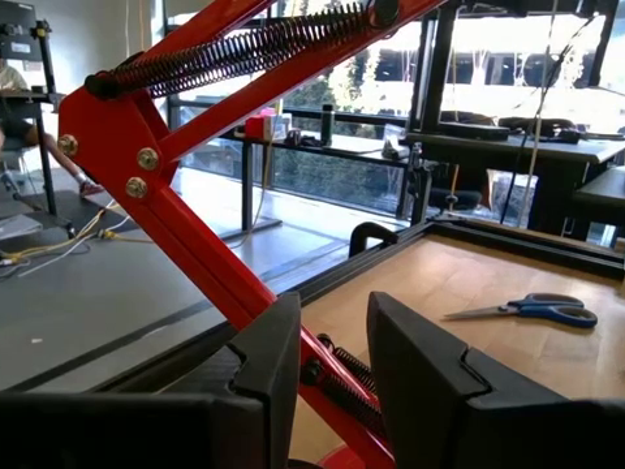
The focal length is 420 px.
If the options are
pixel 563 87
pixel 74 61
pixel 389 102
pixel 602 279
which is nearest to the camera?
pixel 602 279

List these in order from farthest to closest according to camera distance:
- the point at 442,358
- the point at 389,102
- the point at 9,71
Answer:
1. the point at 389,102
2. the point at 9,71
3. the point at 442,358

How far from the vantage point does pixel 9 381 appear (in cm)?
151.5

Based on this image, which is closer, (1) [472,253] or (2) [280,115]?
(1) [472,253]

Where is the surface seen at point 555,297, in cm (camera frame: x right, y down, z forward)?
(32.6, 8.5, 57.4)

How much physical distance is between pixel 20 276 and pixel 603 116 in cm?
275.7

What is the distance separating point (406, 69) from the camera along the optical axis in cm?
308.2

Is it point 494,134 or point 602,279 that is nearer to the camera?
point 602,279

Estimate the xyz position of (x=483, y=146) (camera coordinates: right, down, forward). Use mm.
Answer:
(423, -217, 1059)

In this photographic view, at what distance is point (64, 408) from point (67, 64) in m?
4.29

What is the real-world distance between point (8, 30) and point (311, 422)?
9.495ft

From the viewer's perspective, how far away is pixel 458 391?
0.06 m

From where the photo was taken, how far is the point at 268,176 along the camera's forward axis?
12.873 feet

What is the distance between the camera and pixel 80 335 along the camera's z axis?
1.84 m

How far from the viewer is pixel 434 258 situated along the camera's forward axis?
0.70 m

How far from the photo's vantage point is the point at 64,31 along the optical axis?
346.8 centimetres

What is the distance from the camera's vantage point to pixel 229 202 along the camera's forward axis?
3.93 metres

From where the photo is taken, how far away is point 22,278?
2312mm

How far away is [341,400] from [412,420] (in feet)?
0.30

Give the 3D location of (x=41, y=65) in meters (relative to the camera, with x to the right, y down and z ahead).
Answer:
(-1.699, -1.055, 2.558)

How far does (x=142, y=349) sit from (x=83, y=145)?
183.9 centimetres

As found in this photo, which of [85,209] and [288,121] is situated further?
[85,209]

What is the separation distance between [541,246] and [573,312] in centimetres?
22.1
